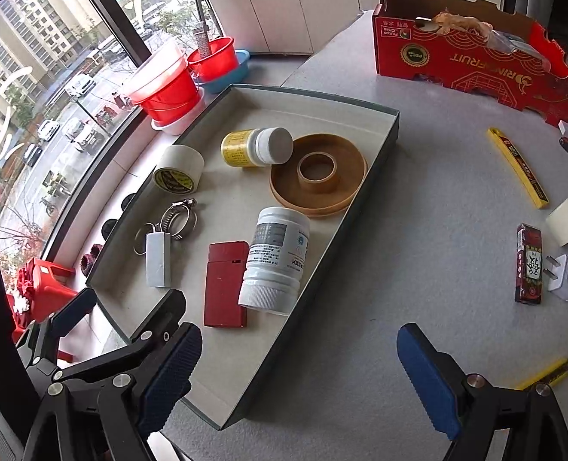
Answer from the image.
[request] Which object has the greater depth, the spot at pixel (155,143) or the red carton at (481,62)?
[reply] The spot at pixel (155,143).
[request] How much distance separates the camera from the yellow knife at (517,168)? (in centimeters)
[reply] 17.6cm.
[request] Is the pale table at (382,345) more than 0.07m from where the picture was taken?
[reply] Yep.
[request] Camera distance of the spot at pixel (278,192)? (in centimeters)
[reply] 21.8cm.
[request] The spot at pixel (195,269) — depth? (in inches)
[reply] 8.7in.
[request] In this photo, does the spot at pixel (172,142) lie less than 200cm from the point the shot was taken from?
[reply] Yep.
